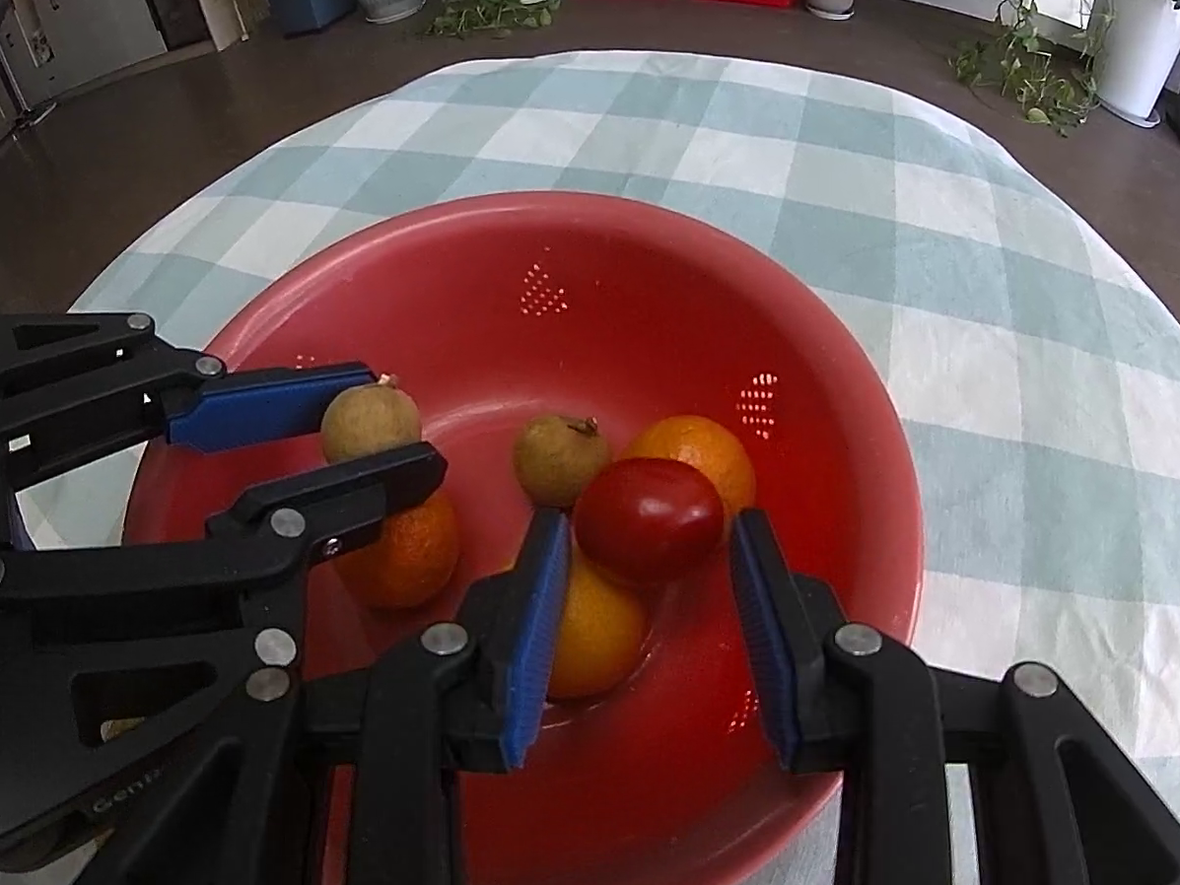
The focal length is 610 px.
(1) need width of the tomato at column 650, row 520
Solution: About 0.032 metres.
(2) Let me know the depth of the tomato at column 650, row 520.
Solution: About 0.123 metres.
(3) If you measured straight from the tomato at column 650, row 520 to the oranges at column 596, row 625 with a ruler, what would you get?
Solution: About 0.029 metres.
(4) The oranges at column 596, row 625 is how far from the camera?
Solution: About 0.127 metres.
